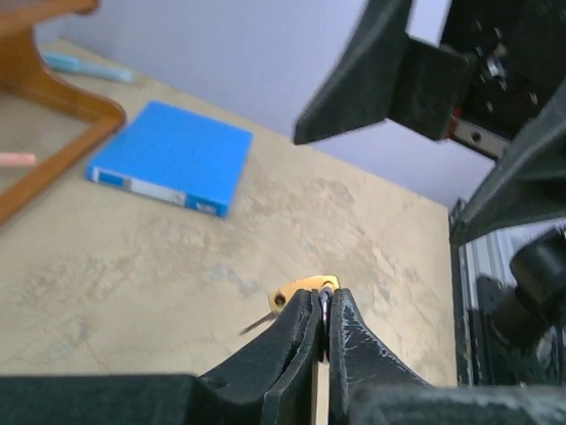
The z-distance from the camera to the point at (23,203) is 46.1 centimetres.
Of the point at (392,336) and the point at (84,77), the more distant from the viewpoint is the point at (84,77).
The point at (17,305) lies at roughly 39.2 centimetres from the camera.
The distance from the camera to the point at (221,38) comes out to 72.5 centimetres.
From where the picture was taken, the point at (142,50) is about 77.7 centimetres away.
